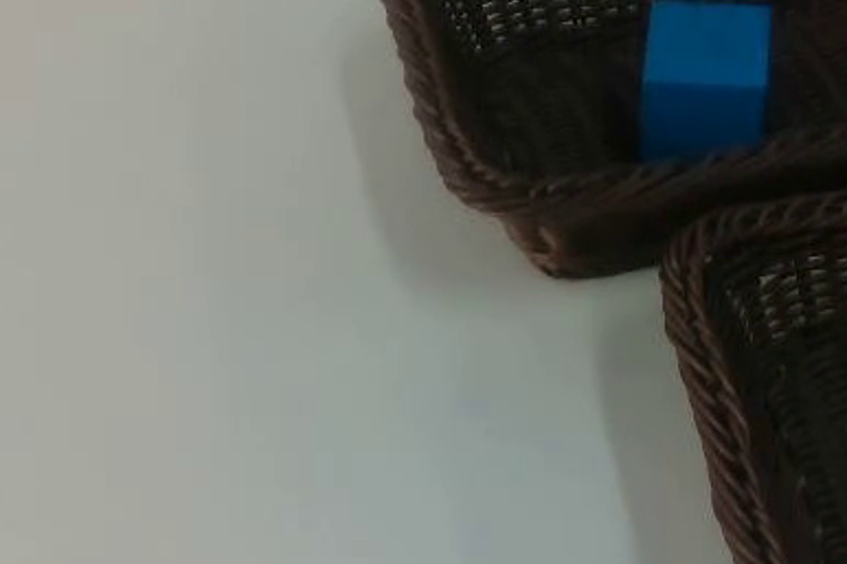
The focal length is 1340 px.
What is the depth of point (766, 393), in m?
0.495
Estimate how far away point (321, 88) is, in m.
0.635
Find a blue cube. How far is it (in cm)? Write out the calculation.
Position in the image: (707, 47)
Edges: (644, 78), (767, 85)
Apparent size = sqrt((767 - 644)^2 + (85 - 78)^2) = 123 px
Actual size ≈ 4.8 cm
Distance from the camera = focal length * actual size / apparent size = 1340 * 4.8 / 123 = 52.3 cm
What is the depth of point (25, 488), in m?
0.486
